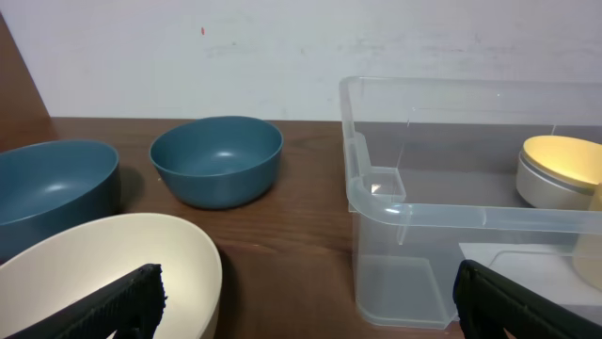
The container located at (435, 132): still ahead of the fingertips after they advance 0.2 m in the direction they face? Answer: yes
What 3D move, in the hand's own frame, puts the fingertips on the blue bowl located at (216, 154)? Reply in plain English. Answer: It's 0.133 m left, 0.113 m down and 0.360 m forward.
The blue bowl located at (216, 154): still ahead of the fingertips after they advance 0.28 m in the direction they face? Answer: yes
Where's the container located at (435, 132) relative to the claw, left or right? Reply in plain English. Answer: Right, that's it.
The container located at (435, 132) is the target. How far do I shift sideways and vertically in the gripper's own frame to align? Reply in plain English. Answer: The sideways and vertical offset from the gripper's axis to the container located at (435, 132) is 0.178 m right and 0.062 m down.
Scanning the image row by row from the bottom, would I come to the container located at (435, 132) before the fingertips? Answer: No.
